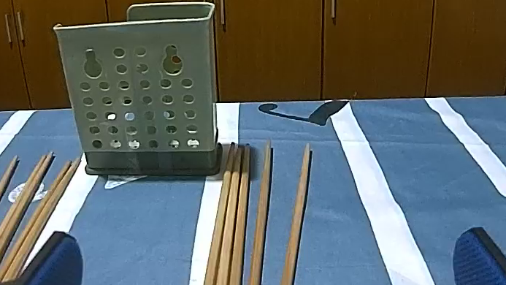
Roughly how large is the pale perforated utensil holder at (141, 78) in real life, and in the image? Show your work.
Physical size ≈ 15.7 cm
Opposite edges: (134, 5), (140, 175)
Size in pixels = √((140 − 134)² + (175 − 5)²) = 170 px
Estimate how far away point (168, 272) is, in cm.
28.7
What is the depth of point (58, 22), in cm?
148.0
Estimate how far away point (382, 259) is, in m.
0.296
